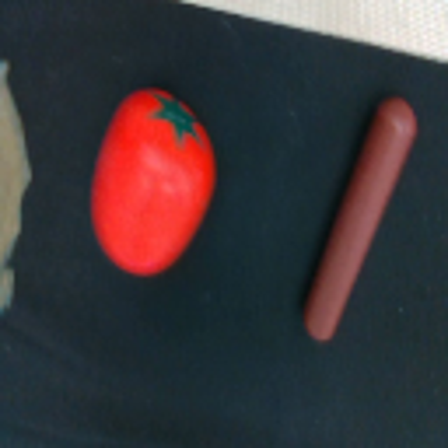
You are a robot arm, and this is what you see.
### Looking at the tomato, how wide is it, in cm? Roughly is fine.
roughly 5cm

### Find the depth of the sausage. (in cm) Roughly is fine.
roughly 20cm

